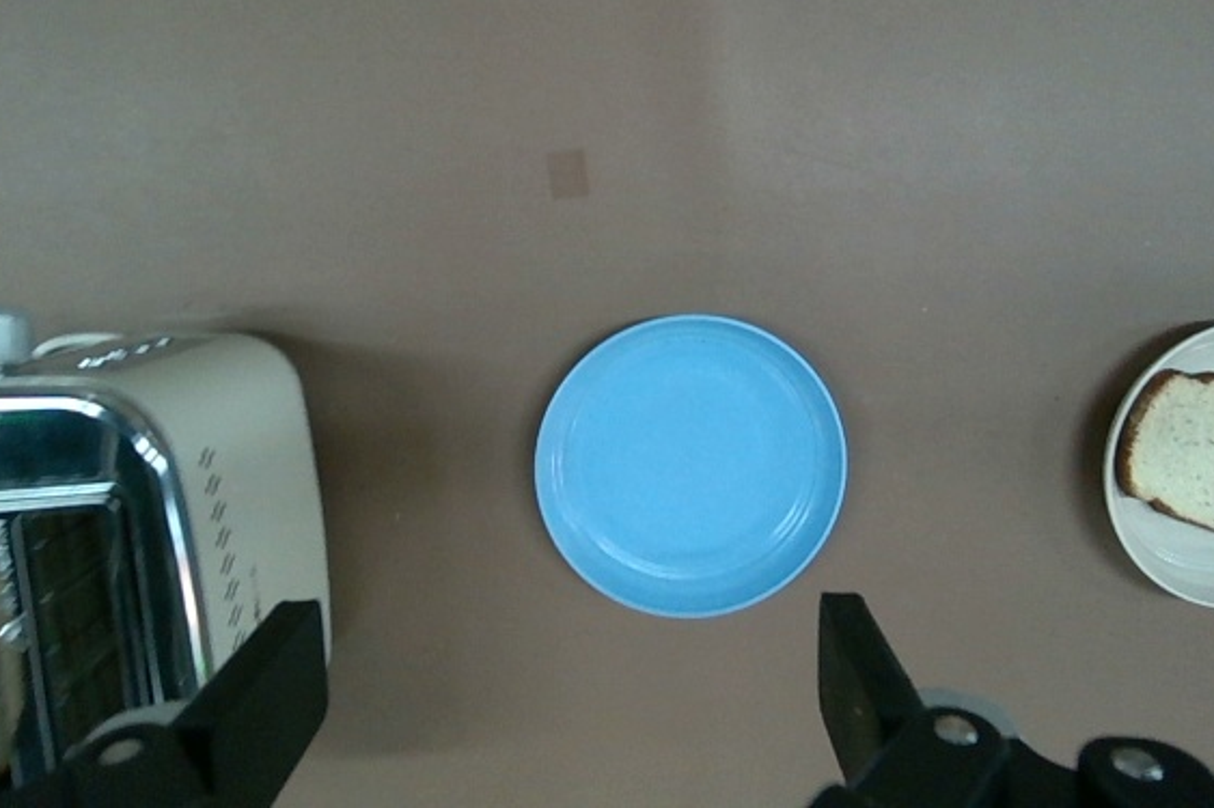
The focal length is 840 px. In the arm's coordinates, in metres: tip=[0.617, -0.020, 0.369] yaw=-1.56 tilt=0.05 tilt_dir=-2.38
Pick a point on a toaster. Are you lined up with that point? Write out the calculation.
Toaster: at (128, 500)
Where the gripper would land: (595, 325)
Offset right in the image ≈ -0.201 m
Offset up in the image ≈ -0.045 m
Image right, in the arm's axes = (cos(yaw), sin(yaw)) = (cos(-1.56), sin(-1.56)) = (0.011, -1.000)
Image up, in the arm's axes = (-sin(yaw), cos(yaw)) = (1.000, 0.011)
Move = offset right · image right + offset up · image up = -0.201 · (0.011, -1.000) + (-0.045) · (1.000, 0.011) = (-0.047, 0.201) m
Target = tip + move = (0.617, -0.020) + (-0.047, 0.201) = (0.570, 0.181) m
Length of the move = √((-0.047)² + 0.201²) = 0.206 m
Lined up (within 0.02 m)? 0.206 ≥ 0.02, so no
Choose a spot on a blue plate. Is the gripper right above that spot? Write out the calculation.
Blue plate: at (693, 457)
Where the gripper would land: (595, 325)
Offset right in the image ≈ 0.061 m
Offset up in the image ≈ -0.088 m
Image right, in the arm's axes = (cos(yaw), sin(yaw)) = (cos(-1.56), sin(-1.56)) = (0.011, -1.000)
Image up, in the arm's axes = (-sin(yaw), cos(yaw)) = (1.000, 0.011)
Move = offset right · image right + offset up · image up = 0.061 · (0.011, -1.000) + (-0.088) · (1.000, 0.011) = (-0.087, -0.062) m
Target = tip + move = (0.617, -0.020) + (-0.087, -0.062) = (0.530, -0.082) m
Length of the move = √((-0.087)² + (-0.062)²) = 0.107 m
Lined up (within 0.02 m)? 0.107 ≥ 0.02, so no
